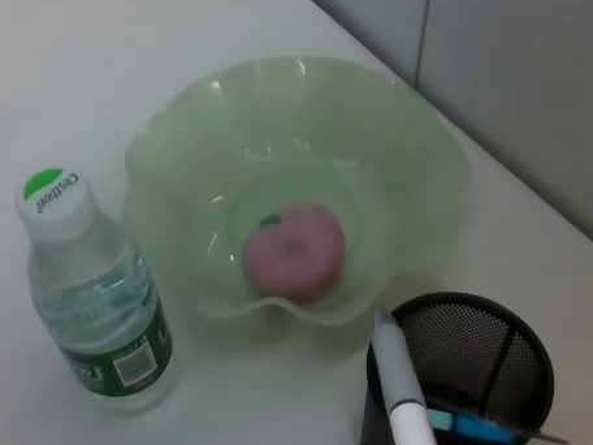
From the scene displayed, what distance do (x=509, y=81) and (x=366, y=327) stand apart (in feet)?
0.619

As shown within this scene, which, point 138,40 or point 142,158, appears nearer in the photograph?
point 142,158

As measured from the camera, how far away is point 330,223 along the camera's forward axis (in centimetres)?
48.4

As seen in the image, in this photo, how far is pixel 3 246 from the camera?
0.538 meters

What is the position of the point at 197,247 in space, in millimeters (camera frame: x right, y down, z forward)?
(-67, 17, 523)

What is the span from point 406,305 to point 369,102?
21.1 centimetres

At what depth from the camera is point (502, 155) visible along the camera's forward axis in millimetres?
575

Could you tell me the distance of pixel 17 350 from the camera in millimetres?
489

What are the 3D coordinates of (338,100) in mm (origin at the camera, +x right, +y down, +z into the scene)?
(30, -86, 562)

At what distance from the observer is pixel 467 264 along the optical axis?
20.53 inches

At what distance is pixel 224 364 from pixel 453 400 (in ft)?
0.449

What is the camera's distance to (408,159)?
533mm

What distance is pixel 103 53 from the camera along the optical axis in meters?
0.655

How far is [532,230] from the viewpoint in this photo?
536 mm

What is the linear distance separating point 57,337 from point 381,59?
1.233 ft

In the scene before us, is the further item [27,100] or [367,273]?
[27,100]

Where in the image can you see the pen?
(412, 436)

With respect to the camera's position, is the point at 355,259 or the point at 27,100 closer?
the point at 355,259
